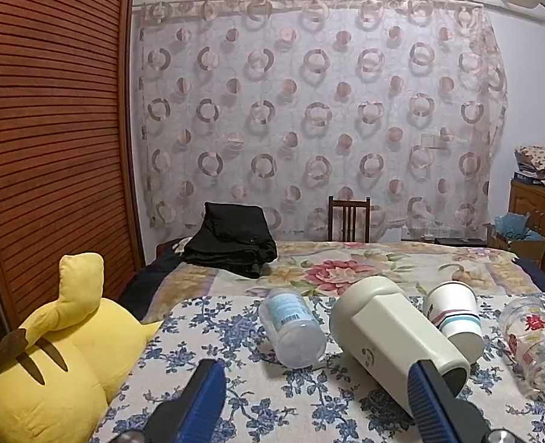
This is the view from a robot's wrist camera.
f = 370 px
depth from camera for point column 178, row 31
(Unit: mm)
Around 2004 mm
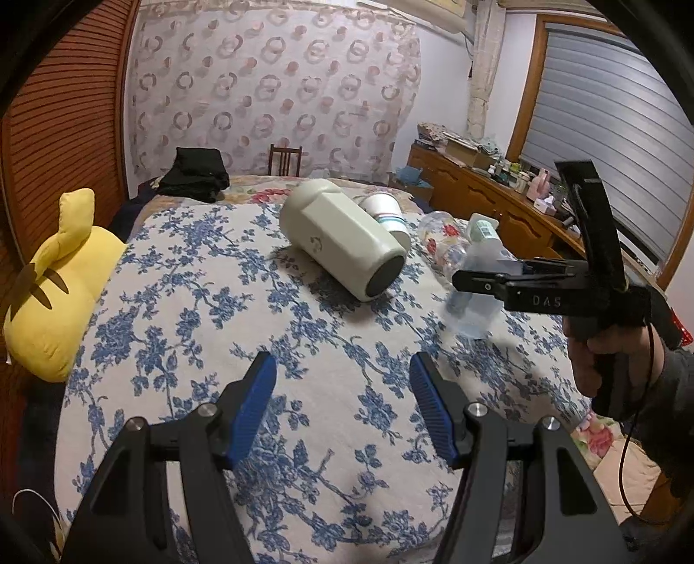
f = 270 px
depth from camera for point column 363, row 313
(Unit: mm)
Around 266 mm
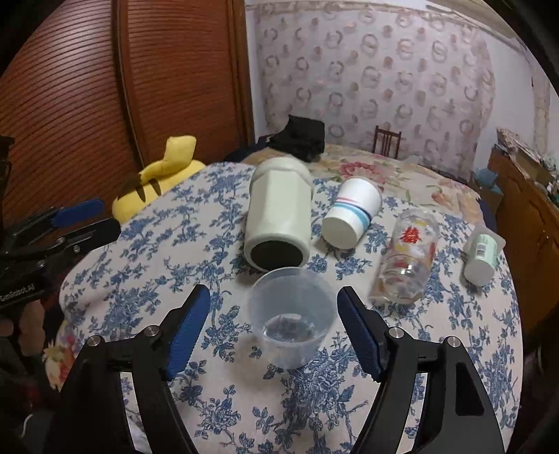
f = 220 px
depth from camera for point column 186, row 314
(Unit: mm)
Around 83 mm
